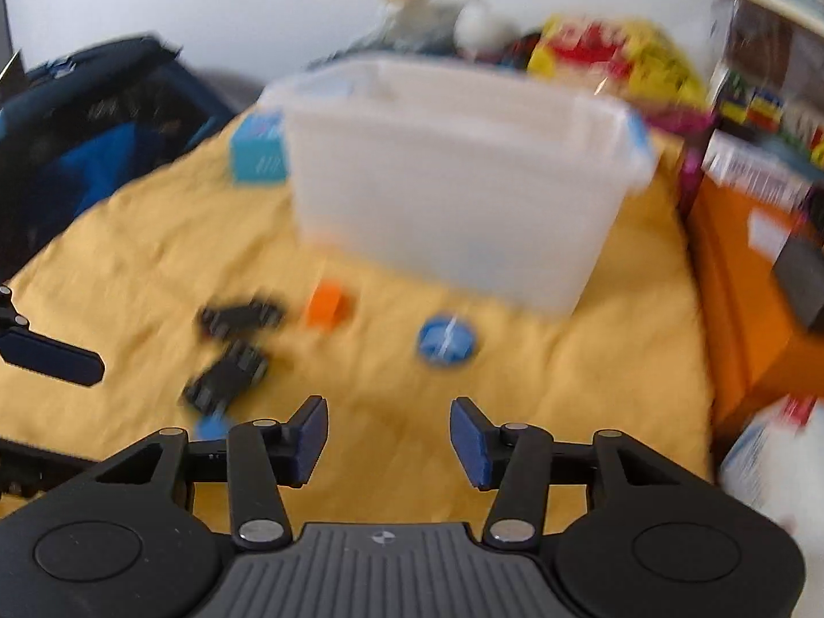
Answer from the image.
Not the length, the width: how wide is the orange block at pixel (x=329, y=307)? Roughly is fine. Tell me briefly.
Close to 3 centimetres.
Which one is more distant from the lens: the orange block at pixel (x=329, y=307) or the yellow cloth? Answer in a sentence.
The yellow cloth lies farther out.
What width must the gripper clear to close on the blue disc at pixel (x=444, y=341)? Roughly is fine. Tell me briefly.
Something like 4 centimetres.
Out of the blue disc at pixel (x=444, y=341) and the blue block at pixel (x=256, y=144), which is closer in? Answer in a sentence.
It's the blue disc.
